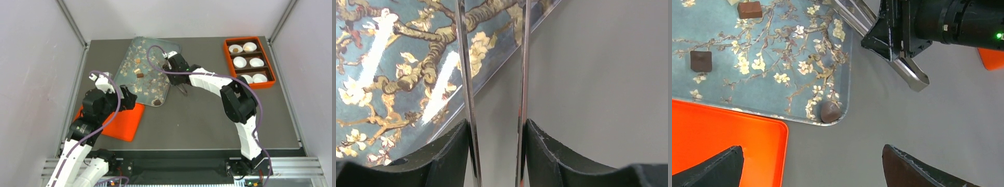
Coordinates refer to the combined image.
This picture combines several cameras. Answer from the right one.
> Which side would I find the orange lid at <688, 144> on relative to my fingers, left or right?
A. right B. left
B. left
> For the fingertips, which is closer: the brown block at <750, 10> or the dark square at <701, 60>?
A. the brown block B. the dark square
B. the dark square
